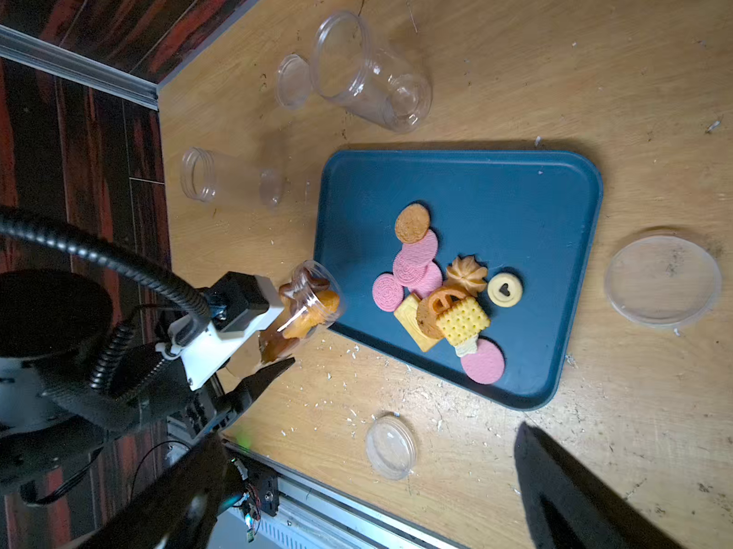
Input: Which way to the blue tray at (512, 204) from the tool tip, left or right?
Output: right
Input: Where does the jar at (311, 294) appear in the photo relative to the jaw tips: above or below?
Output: above
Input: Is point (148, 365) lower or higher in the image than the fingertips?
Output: higher
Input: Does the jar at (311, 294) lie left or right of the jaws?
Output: left
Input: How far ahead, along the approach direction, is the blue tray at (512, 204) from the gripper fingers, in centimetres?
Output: 22 centimetres
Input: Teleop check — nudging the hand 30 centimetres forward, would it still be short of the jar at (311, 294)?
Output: no
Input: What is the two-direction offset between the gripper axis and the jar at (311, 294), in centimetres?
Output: left by 5 centimetres; down by 6 centimetres
